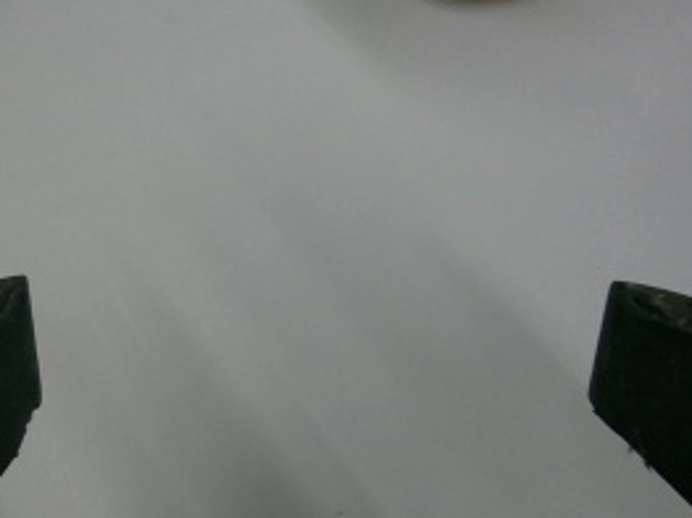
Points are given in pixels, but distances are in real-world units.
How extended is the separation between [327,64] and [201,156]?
0.216 feet

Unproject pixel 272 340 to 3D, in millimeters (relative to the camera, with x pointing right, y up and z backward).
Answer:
(-22, -24, -168)

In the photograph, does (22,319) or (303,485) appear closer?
(22,319)

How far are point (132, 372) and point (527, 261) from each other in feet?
0.415

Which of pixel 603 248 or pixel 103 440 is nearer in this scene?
pixel 103 440

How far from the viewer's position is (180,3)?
238mm

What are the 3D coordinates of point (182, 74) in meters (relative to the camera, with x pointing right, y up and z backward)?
(-0.064, 0.072, -0.217)

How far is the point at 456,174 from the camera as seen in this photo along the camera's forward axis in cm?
20.6

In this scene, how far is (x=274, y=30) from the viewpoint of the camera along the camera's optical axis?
0.770 ft

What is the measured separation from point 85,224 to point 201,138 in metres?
0.052

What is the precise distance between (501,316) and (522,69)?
0.108 meters

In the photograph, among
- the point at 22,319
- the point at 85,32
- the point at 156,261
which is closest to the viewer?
the point at 22,319

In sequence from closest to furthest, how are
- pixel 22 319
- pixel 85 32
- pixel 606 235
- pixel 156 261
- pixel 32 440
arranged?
pixel 22 319, pixel 32 440, pixel 156 261, pixel 606 235, pixel 85 32

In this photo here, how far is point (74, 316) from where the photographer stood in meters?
0.164

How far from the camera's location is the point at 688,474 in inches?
3.22

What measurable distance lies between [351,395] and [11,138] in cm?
15.2

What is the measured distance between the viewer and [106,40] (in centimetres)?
22.4

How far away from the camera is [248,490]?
0.147 meters

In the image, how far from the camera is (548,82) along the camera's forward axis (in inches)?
9.15

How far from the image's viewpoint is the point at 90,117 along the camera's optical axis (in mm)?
203

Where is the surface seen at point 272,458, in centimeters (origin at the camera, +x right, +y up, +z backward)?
(-2.0, -5.4, -15.2)

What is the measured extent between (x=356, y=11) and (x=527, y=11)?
0.234 feet

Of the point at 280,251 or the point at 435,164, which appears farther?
the point at 435,164
